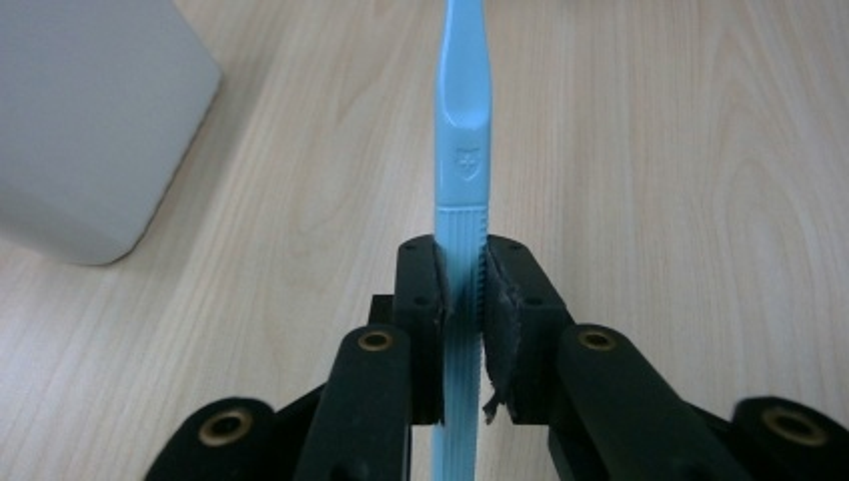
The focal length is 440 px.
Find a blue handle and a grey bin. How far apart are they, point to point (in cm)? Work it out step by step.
Blue handle: at (461, 121), depth ≈ 8.1 cm
Grey bin: at (91, 121), depth ≈ 19.5 cm
Offset across the image ≈ 16.1 cm
Depth offset = 19.5 − 8.1 = 11.4 cm
Total distance = √(offset across the image² + depth offset²) = √(16.1² + 11.4²) = 19.7 cm
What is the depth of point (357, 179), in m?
0.222
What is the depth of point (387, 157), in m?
0.224
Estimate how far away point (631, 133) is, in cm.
20.2
